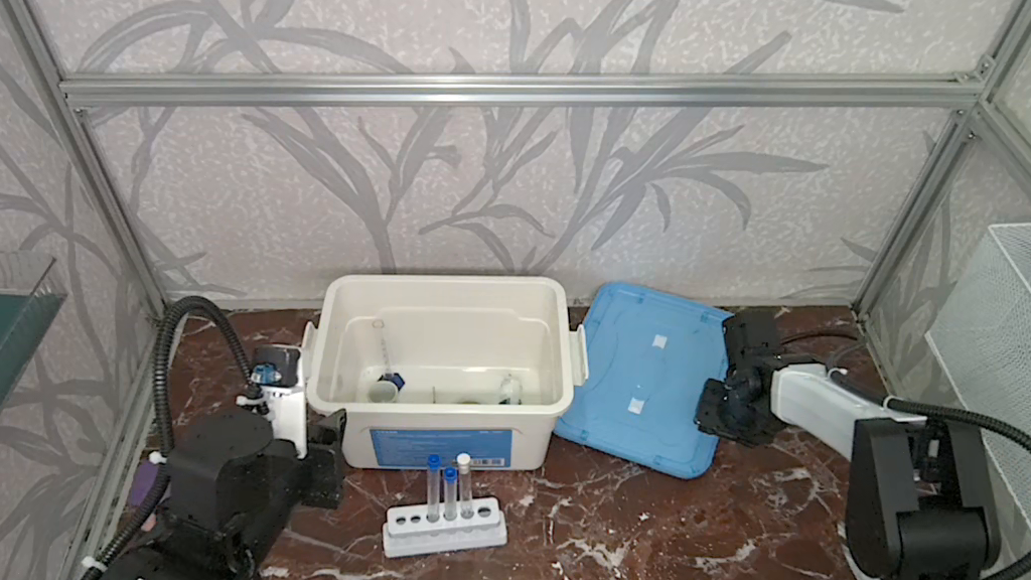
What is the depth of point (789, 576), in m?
0.94
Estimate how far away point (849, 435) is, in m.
0.66
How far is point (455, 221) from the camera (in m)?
1.17
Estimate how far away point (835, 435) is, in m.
0.68
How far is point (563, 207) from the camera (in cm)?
115.4
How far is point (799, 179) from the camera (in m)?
1.12
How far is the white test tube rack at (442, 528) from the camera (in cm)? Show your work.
Real size ≈ 15.9 cm
Edges: (380, 532), (504, 523)
Size in pixels = sqrt((504 - 380)^2 + (532 - 523)^2) = 124 px
Focal length ≈ 740 px
Depth = focal length * real size / size in pixels = 740 * 15.9 / 124 = 94.9 cm
